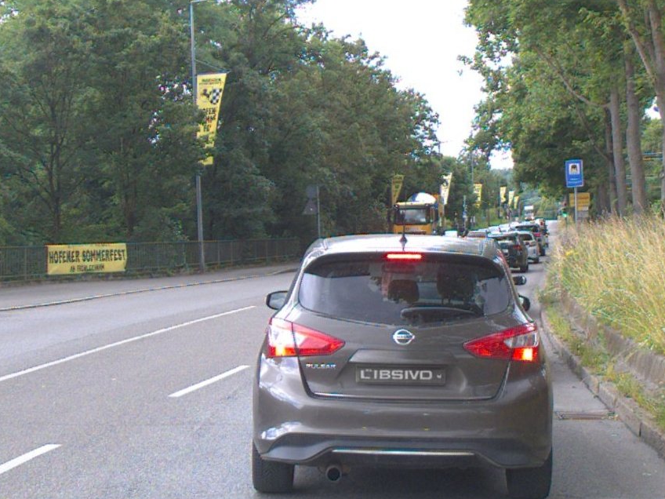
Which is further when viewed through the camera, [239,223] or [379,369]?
[239,223]

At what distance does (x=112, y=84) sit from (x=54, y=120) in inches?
96.7

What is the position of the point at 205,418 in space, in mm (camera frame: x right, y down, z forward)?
(-1080, 1371, 10760)

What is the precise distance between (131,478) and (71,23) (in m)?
39.8

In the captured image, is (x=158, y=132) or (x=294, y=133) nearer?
(x=158, y=132)

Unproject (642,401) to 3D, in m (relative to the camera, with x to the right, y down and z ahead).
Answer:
(2.46, 1.15, 10.08)

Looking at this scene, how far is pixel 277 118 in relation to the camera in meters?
60.7

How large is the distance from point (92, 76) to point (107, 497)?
41.8m

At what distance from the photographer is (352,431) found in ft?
22.8

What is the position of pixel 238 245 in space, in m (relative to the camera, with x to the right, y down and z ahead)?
(-4.15, -0.15, 56.13)

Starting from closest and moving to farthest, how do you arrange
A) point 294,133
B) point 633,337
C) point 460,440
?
point 460,440 → point 633,337 → point 294,133

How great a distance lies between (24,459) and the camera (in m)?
8.61

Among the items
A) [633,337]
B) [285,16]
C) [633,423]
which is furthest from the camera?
[285,16]

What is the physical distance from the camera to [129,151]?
46562mm

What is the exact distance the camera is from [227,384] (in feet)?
43.2

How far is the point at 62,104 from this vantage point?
150 ft

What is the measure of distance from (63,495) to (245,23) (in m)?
60.4

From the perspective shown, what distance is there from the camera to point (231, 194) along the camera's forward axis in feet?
201

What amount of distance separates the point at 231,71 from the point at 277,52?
39.4ft

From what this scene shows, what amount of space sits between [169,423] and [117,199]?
41.9 m

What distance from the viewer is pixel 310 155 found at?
6251cm

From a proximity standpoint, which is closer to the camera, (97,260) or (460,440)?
(460,440)

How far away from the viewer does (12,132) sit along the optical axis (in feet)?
149
